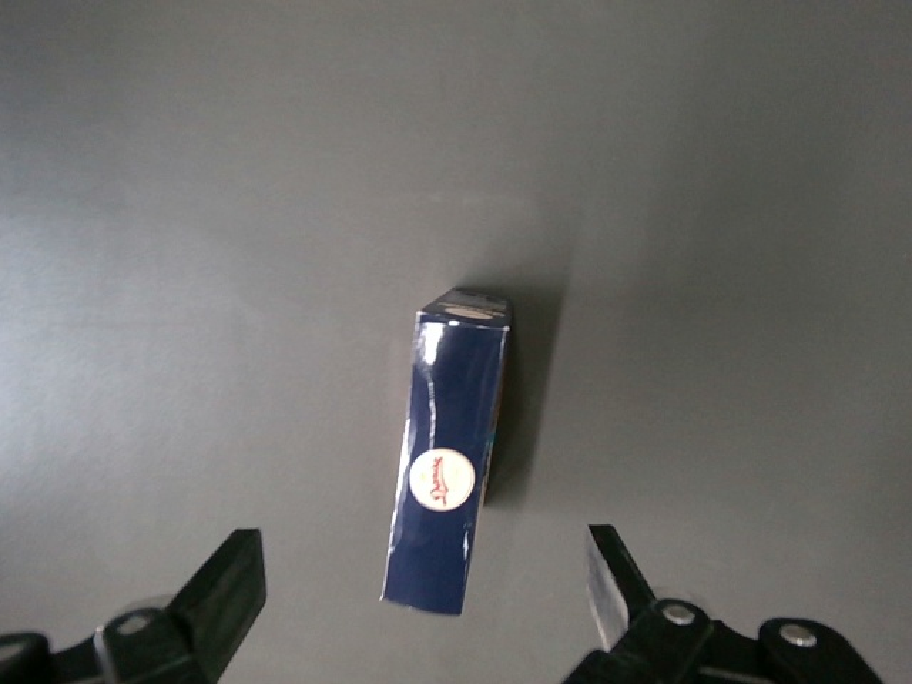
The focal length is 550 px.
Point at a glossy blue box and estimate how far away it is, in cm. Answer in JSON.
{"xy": [463, 327], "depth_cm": 24.4}
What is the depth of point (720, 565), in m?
0.39
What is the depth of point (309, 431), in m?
0.40
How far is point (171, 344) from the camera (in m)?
0.40
